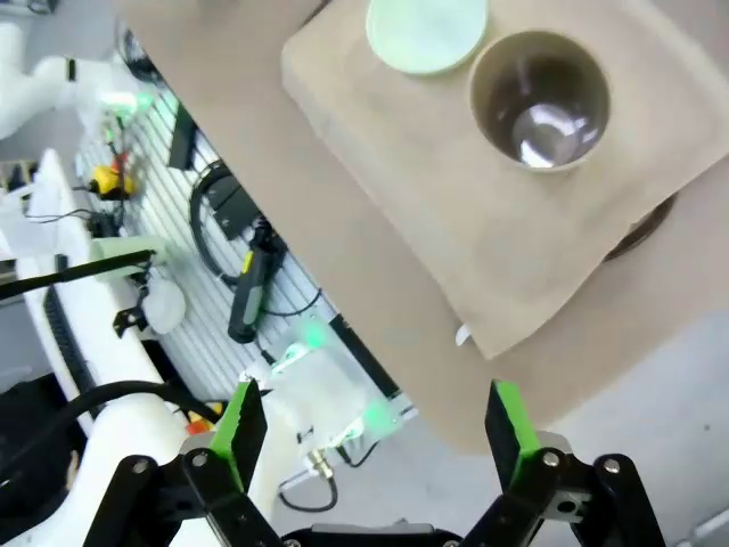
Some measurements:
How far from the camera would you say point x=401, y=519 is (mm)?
1540 mm

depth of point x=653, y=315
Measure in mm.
331 mm

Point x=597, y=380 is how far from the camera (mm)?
365 mm

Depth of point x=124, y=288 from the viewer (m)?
0.849 m

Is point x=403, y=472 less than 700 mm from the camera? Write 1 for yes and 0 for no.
0

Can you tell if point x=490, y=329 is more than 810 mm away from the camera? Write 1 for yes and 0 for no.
0

